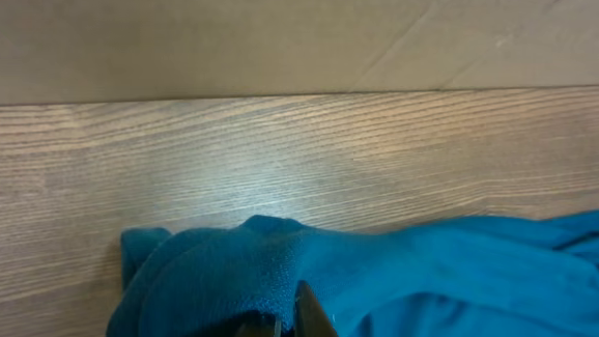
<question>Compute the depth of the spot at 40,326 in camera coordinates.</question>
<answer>257 millimetres</answer>
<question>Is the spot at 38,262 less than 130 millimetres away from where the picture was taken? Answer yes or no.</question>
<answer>No</answer>
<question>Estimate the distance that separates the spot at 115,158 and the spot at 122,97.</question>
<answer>60 millimetres</answer>
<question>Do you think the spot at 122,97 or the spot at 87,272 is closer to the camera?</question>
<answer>The spot at 87,272</answer>
